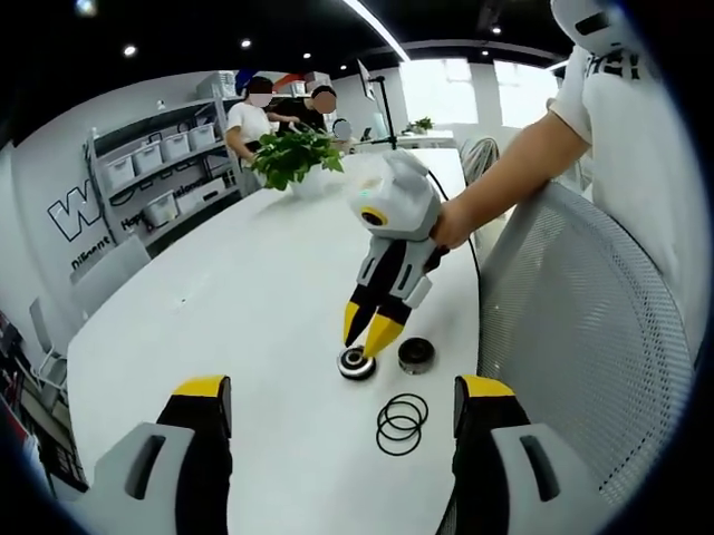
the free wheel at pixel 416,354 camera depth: 0.24 meters.
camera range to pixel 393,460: 0.17 meters.
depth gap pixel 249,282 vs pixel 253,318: 0.10 meters.
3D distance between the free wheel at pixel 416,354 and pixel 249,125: 1.85 meters.
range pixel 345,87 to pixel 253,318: 5.70 meters.
